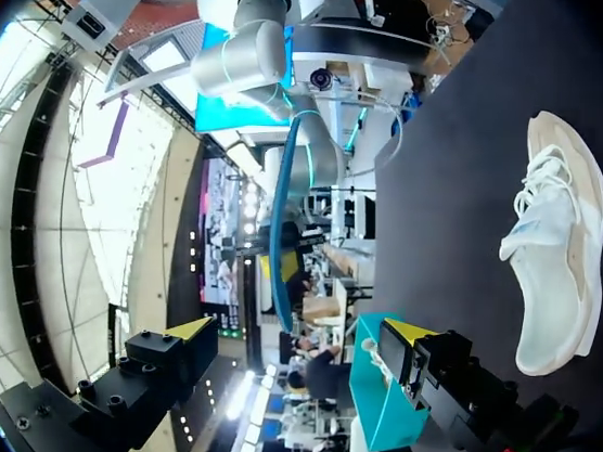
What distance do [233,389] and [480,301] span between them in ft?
25.68

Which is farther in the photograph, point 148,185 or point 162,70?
point 148,185

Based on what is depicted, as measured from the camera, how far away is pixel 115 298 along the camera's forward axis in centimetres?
374.7

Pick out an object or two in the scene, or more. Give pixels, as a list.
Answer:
- shoe (556, 263)

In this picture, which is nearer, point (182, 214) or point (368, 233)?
point (368, 233)

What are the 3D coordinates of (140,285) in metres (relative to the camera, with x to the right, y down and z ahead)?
(-3.835, 1.380, 4.350)

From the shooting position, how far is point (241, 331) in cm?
634.2

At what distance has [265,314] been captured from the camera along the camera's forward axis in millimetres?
6551

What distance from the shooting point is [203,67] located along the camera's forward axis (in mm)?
325

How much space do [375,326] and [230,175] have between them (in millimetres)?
6440

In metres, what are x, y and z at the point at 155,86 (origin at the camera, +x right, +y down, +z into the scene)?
(-3.025, -2.977, 3.416)

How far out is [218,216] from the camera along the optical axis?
6317mm

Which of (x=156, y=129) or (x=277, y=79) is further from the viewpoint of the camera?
(x=156, y=129)

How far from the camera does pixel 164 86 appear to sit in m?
2.70

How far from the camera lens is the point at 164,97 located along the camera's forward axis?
3844 millimetres

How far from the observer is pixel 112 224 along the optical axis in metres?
3.62

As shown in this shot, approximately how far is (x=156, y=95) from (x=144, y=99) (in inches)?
11.49

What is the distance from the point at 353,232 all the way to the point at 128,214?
4.68 m
